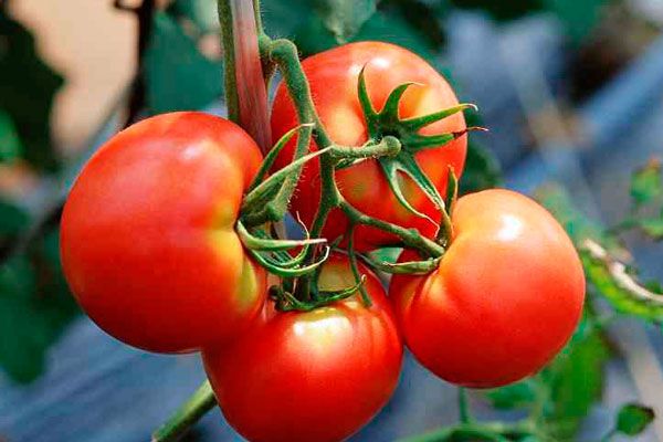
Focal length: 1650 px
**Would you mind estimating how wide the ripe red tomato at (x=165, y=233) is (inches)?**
2.7

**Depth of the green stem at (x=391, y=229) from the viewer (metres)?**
0.506

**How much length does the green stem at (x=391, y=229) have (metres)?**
0.036

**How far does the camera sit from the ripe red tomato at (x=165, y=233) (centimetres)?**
47.0

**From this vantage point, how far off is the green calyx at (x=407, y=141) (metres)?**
0.505

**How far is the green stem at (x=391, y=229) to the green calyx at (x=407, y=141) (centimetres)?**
2.7

